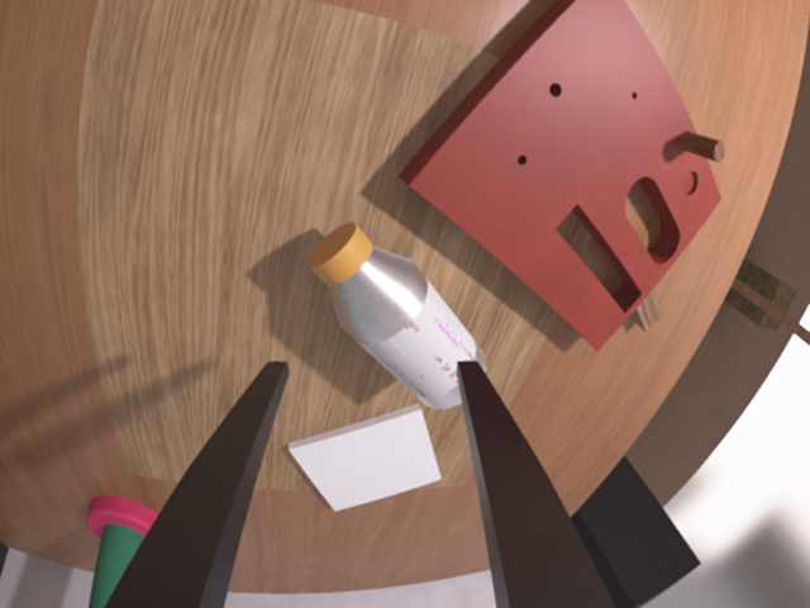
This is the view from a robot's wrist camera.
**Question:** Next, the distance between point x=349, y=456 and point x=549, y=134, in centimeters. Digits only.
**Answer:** 26

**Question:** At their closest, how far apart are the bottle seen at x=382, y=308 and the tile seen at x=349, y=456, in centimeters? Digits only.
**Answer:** 4

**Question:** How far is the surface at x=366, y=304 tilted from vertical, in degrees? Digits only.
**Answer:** 61

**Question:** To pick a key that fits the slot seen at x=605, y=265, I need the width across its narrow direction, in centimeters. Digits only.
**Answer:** 2

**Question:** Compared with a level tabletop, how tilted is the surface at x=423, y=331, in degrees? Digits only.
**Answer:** 22

